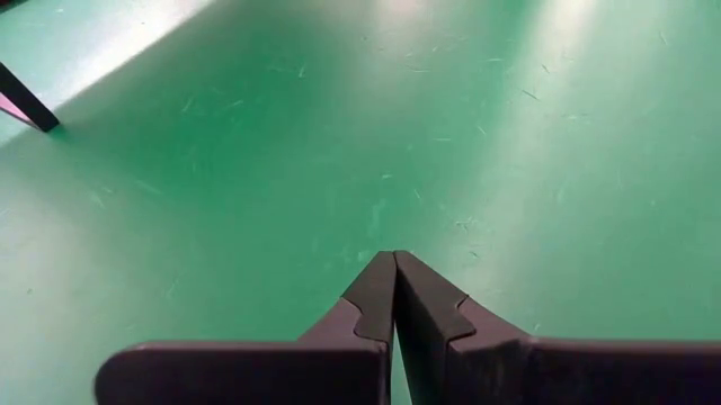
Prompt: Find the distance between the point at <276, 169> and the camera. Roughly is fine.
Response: Its depth is about 20 centimetres.

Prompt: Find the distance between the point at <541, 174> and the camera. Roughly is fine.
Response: Its depth is about 19 centimetres.

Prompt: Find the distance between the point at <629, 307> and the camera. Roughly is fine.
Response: Its depth is about 15 centimetres.

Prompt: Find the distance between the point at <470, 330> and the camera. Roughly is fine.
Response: Its depth is about 6 centimetres.

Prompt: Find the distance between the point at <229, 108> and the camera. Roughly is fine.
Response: Its depth is about 23 centimetres.

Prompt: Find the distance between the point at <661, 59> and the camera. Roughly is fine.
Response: Its depth is about 23 centimetres.

